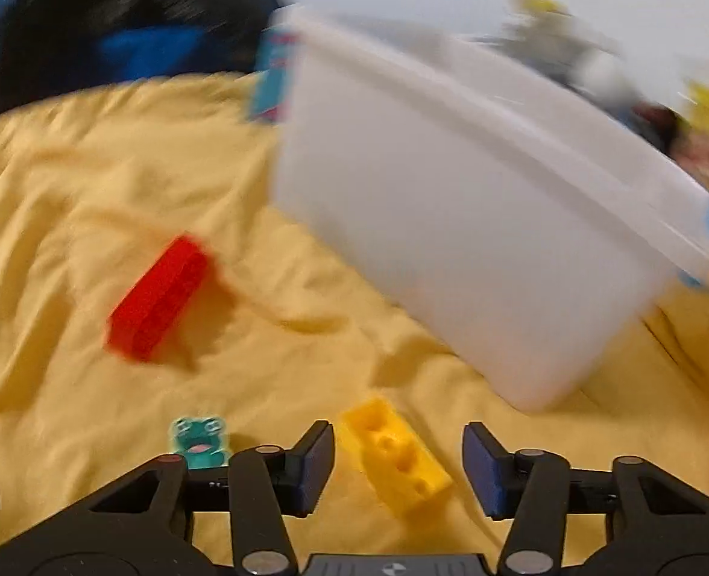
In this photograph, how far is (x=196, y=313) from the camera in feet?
0.763

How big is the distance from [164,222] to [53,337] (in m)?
0.103

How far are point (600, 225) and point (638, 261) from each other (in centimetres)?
2.3

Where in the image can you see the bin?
(466, 259)

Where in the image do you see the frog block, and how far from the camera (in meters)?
(199,441), 0.169 meters

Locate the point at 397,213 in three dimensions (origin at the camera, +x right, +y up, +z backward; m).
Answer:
(0.023, 0.041, -0.243)

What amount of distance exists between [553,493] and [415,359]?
169 millimetres

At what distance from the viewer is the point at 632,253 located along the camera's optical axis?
0.159 metres

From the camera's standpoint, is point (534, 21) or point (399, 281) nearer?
point (399, 281)

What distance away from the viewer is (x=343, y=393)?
0.219 metres

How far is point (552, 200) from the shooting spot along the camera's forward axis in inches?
6.91

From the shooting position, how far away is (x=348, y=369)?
22.8 cm

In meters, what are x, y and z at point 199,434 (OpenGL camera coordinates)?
(-0.065, -0.059, -0.171)

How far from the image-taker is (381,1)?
0.858m

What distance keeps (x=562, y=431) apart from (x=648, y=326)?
17.4cm

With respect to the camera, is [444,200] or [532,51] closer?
[444,200]

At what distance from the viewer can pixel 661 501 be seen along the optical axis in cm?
6.4

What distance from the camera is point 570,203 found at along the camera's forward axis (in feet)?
0.558

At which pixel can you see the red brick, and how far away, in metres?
(161,295), 0.207 metres

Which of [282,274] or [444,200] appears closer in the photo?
[444,200]
